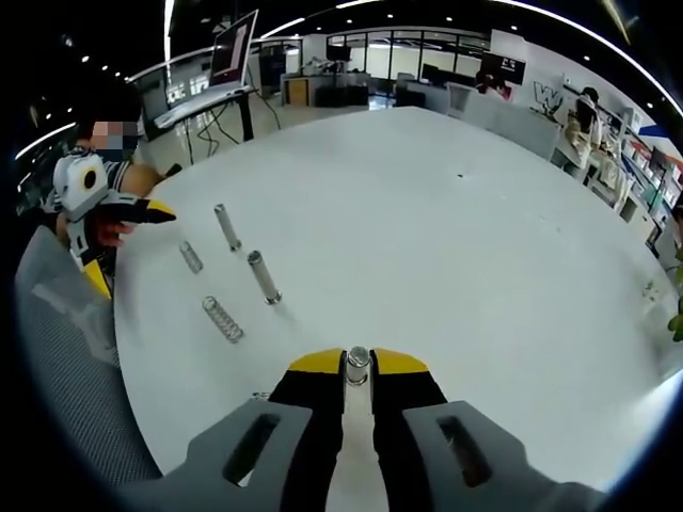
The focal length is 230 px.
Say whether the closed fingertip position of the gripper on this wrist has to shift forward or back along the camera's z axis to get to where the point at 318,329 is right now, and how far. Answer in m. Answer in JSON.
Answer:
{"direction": "forward", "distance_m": 0.053}

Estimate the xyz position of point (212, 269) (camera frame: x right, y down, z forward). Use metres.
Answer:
(-0.154, 0.018, 0.222)

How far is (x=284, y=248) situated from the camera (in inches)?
9.59

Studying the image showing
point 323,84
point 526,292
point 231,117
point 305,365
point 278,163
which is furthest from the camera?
point 323,84

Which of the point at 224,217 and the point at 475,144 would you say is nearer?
the point at 224,217

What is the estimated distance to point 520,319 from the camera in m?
0.177

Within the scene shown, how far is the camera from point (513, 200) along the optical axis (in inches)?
13.38

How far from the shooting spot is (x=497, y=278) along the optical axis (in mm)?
213

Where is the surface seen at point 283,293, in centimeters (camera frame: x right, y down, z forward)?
(-6.2, 3.8, 20.3)

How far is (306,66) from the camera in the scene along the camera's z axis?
12.226ft

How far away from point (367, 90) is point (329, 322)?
16.780 feet

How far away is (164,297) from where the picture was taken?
19.1cm

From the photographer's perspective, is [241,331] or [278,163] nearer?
[241,331]

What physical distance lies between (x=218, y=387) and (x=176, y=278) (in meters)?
0.146

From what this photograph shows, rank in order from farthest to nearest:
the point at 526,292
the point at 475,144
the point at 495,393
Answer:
the point at 475,144 > the point at 526,292 > the point at 495,393

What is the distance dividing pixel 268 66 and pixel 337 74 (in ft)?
5.374

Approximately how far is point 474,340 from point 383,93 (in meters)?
5.343

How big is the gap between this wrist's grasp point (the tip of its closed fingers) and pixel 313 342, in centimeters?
5.7

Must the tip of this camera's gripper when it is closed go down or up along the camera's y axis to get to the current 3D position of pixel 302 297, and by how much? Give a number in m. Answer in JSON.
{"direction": "up", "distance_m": 0.022}

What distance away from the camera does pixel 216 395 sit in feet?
0.431

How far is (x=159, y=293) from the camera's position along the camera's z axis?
0.194 meters

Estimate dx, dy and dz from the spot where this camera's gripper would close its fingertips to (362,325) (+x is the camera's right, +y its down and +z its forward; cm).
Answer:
(0.6, -0.2, 5.6)

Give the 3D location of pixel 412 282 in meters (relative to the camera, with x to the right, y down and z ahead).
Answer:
(0.061, 0.028, 0.213)

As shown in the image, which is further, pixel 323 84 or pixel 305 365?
pixel 323 84

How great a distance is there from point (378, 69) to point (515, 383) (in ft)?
18.663

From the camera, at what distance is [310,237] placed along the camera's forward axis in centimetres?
25.5

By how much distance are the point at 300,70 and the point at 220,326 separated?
221.84 inches
